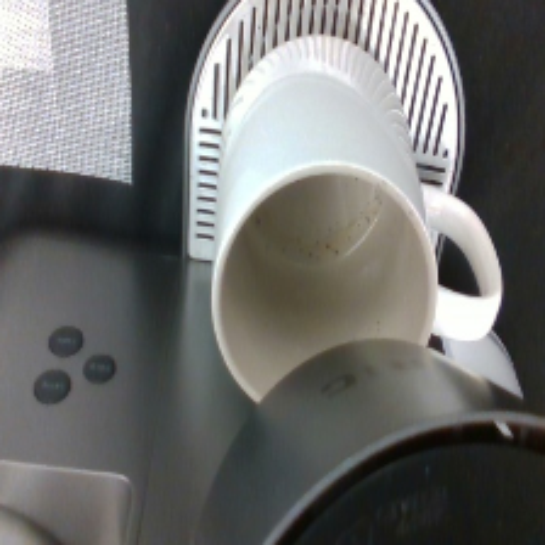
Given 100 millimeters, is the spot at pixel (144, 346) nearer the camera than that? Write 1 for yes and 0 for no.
0
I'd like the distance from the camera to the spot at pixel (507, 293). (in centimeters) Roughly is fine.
The camera is separated from the spot at pixel (507, 293) by 38 centimeters.
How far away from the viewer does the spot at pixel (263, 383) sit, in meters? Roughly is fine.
The distance between the lens and the spot at pixel (263, 383) is 0.28 meters.
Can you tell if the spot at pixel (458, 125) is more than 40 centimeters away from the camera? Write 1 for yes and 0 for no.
0
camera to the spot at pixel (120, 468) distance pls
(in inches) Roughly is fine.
The camera is separated from the spot at pixel (120, 468) by 10 inches.
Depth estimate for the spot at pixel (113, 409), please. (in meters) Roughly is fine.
From where the picture was taken, the spot at pixel (113, 409) is about 0.28 meters away.
